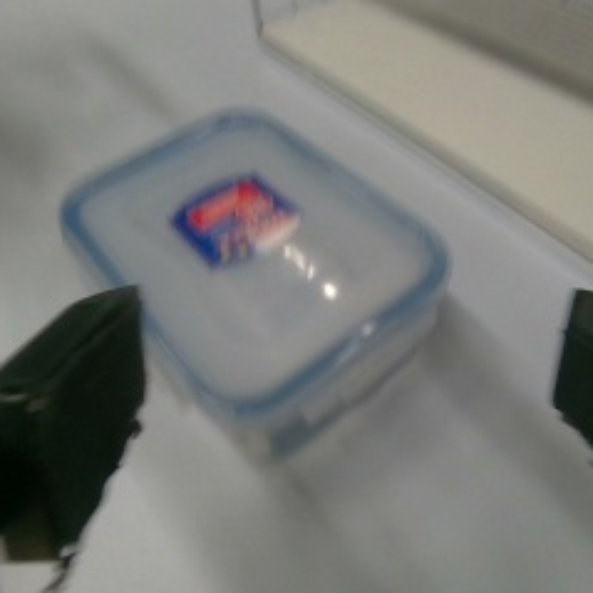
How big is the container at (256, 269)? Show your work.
Physical size ≈ 12.4 cm
Opposite edges: (171, 137), (371, 388)
Size in pixels = √((371 - 171)² + (388 - 137)²) = 321 px
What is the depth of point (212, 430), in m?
0.189
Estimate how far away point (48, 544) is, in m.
0.062
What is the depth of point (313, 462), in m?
0.179
